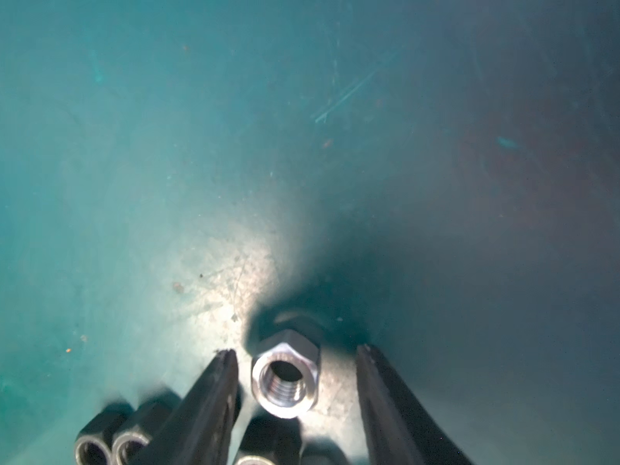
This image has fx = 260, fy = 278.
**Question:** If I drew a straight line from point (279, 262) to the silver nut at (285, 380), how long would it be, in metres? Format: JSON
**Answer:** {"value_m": 0.041}

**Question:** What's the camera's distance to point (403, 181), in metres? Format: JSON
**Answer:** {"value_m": 0.090}

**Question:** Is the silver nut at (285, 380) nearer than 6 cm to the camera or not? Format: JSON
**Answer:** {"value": false}

